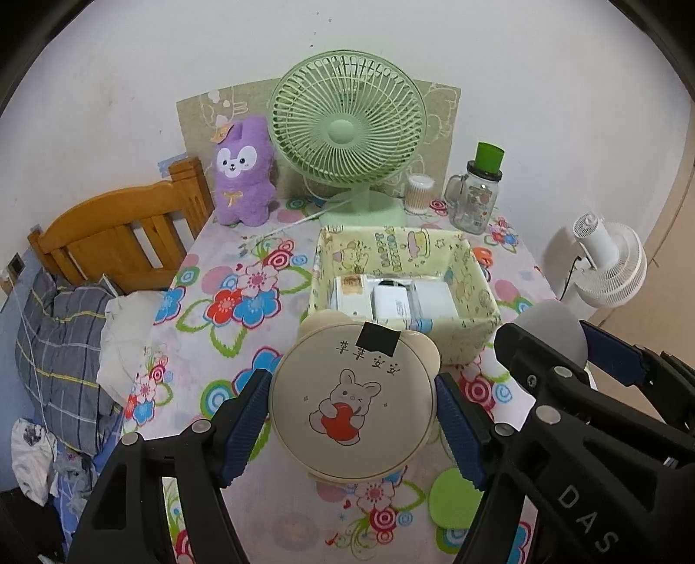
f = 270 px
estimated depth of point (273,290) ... 397mm
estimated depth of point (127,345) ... 380mm
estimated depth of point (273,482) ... 227mm
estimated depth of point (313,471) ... 95mm
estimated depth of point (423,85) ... 383mm
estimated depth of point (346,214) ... 491mm
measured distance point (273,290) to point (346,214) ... 208mm
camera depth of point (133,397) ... 267mm
